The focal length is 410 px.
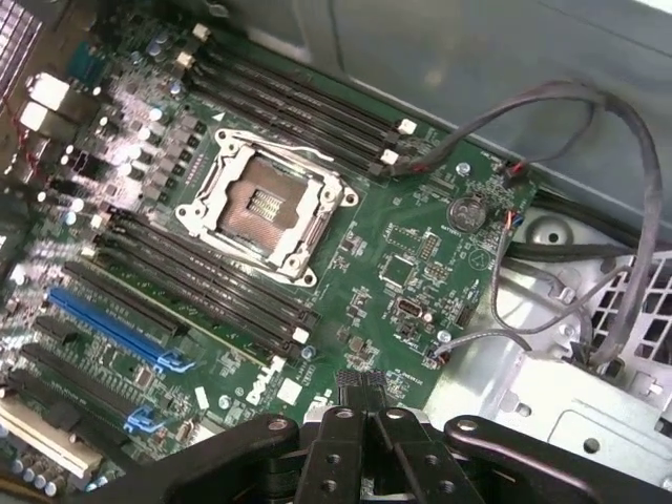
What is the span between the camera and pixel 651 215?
15.6cm

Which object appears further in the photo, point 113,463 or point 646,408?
point 113,463

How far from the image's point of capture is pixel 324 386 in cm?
25.2

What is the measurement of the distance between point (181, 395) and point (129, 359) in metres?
0.042

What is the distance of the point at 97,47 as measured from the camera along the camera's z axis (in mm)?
280

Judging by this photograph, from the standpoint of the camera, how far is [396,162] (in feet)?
0.802

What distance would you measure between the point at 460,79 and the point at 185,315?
20.7 centimetres

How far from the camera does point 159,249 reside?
0.265 metres

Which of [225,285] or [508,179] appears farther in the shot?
[225,285]

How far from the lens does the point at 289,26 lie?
0.238 m

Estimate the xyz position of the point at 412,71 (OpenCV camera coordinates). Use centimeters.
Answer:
(4.0, -9.6, 21.2)

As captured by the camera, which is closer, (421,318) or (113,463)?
(421,318)

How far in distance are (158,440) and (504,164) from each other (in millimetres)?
274

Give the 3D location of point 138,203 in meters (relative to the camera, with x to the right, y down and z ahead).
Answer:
(-0.131, -0.036, 0.273)

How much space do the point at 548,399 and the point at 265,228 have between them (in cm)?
17.7

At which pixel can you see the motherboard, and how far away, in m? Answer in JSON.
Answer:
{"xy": [420, 225], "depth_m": 0.251}

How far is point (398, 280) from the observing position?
0.251 metres

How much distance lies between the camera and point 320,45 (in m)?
0.234
